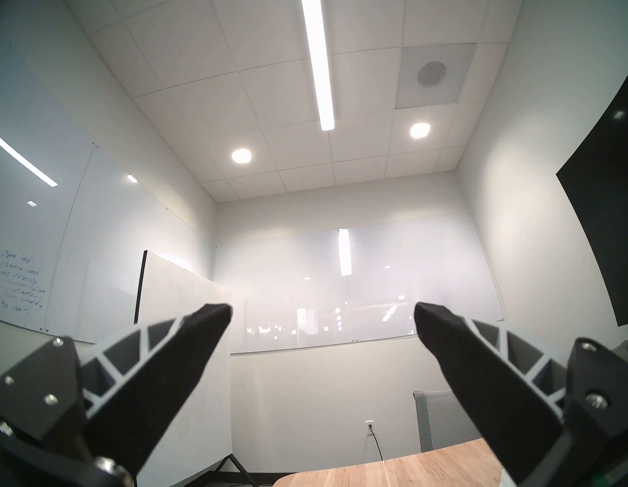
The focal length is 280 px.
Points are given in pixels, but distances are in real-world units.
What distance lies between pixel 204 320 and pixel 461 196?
3.537 metres

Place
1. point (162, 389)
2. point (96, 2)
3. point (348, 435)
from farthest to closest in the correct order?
1. point (348, 435)
2. point (96, 2)
3. point (162, 389)

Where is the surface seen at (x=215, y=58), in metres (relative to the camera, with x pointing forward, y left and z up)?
(1.815, 0.713, 1.327)

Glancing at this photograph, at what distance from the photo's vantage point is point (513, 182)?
2.110m

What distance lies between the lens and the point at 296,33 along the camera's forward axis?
1.702 metres

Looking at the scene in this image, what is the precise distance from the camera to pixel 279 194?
3457mm

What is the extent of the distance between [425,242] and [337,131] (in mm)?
1515

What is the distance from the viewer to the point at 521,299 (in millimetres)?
2183

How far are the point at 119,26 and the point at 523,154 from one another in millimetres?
3080

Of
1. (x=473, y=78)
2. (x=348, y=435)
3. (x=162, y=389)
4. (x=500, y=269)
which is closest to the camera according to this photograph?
(x=162, y=389)

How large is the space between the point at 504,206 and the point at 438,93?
1170 millimetres

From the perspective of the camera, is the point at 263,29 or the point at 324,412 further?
the point at 324,412

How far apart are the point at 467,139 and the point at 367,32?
1695 mm

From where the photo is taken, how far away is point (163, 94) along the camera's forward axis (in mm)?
2035

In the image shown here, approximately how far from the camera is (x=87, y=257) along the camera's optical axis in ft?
4.993

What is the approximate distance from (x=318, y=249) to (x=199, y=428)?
1987mm

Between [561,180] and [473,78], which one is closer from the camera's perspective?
[561,180]

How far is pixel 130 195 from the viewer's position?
1968 millimetres

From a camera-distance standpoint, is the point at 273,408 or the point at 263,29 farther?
the point at 273,408

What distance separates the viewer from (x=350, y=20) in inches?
64.30

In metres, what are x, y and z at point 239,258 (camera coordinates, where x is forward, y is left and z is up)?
(3.182, 0.855, -0.173)

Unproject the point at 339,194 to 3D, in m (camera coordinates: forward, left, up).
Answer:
(3.331, -0.319, 0.595)

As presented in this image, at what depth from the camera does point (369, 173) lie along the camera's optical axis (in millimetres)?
3202
